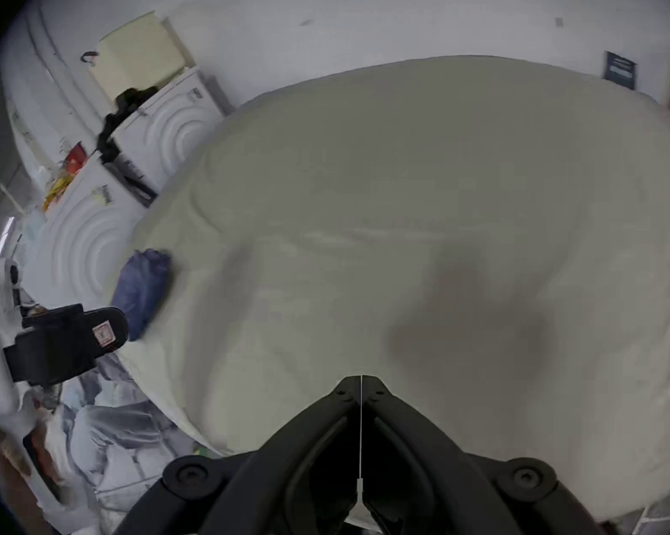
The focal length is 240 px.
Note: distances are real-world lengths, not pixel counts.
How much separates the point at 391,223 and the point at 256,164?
36.2 centimetres

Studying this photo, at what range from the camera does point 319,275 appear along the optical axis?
10.50 inches

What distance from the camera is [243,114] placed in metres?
0.849

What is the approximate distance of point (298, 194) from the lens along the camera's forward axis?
357 millimetres

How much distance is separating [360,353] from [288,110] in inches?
28.15

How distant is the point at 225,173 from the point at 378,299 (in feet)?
1.644

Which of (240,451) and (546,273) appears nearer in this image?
(546,273)

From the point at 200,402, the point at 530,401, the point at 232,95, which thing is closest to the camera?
the point at 530,401

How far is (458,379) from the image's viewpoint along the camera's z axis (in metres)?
0.165

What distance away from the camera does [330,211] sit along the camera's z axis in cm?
31.1

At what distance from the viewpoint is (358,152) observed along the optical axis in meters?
0.361

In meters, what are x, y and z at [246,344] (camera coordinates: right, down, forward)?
(-0.102, 0.086, 0.257)

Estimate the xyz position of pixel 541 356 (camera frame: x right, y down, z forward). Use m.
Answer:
(0.171, 0.075, 0.143)

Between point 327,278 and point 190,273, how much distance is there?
0.266 metres

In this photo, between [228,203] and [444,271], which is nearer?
[444,271]

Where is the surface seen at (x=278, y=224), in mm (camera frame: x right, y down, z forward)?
(-80, -62, 337)

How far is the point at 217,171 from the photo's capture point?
0.564 m

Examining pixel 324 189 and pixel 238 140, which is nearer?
pixel 324 189

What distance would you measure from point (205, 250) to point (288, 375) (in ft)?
0.907

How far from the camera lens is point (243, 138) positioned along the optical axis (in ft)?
2.074

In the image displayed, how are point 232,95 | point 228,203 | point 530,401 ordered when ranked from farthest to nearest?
point 232,95 > point 228,203 > point 530,401

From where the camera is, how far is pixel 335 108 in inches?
19.91

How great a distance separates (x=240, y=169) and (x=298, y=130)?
0.157m
